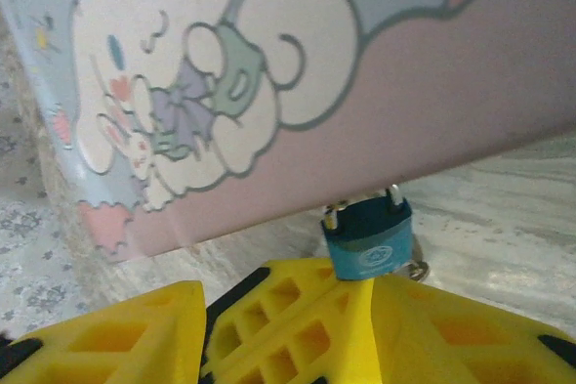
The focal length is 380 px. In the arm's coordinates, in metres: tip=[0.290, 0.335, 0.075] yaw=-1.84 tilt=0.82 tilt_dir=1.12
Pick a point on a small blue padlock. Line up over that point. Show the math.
Small blue padlock: at (368, 234)
Where the gripper would land: (353, 255)
Offset right in the picture ≈ 0.005 m
Offset up in the picture ≈ 0.009 m
Picture right, in the arm's axes = (cos(yaw), sin(yaw)) = (cos(-1.84), sin(-1.84)) = (-0.266, -0.964)
Picture up, in the arm's axes = (-sin(yaw), cos(yaw)) = (0.964, -0.266)
Move = offset right × picture right + offset up × picture up = 0.005 × (-0.266, -0.964) + 0.009 × (0.964, -0.266) = (0.007, -0.007) m
Target = tip + move = (0.290, 0.335) + (0.007, -0.007) = (0.297, 0.328) m
Length of the move = √(0.007² + (-0.007)²) = 0.010 m
Lined up before moving (within 0.02 m)? 0.010 < 0.02, so yes
